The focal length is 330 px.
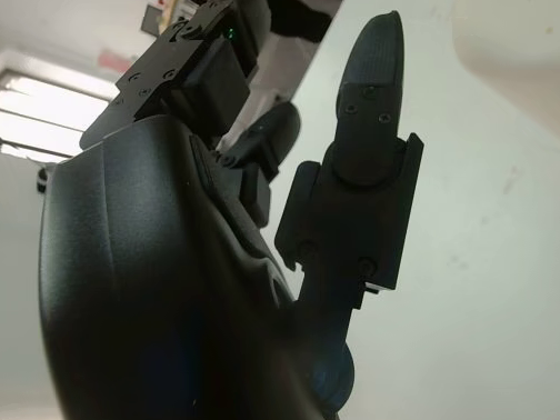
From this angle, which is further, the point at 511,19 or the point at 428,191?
the point at 428,191

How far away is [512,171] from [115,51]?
3.870 meters

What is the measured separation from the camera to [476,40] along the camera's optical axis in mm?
126

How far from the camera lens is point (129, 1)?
9.564 ft

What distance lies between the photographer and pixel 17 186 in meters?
2.441

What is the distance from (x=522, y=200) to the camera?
0.795 feet

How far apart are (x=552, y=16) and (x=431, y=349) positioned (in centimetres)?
26.7

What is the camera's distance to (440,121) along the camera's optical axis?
0.319 m

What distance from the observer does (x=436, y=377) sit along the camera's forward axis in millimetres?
279

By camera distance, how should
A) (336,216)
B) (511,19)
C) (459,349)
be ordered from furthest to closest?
(459,349) → (511,19) → (336,216)

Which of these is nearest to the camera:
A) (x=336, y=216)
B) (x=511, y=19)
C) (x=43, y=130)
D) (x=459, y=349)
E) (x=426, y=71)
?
(x=336, y=216)

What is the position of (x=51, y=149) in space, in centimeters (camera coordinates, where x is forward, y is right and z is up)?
(316.7, -212.8, 56.7)

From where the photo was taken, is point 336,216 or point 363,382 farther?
point 363,382

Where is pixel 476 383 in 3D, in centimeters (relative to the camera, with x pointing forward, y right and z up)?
(25.0, 15.2, -13.5)

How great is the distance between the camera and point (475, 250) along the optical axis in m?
0.267

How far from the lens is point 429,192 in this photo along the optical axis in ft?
1.035

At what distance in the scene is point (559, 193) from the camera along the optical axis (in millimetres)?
222

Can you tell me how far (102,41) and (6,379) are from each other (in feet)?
9.500

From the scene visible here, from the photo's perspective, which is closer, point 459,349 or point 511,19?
point 511,19

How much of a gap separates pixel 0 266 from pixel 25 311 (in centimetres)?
36.1

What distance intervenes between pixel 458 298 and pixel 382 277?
241 millimetres

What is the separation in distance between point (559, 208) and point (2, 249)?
2.795 m

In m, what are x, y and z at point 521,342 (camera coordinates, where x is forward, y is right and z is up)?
(0.228, 0.172, -0.095)
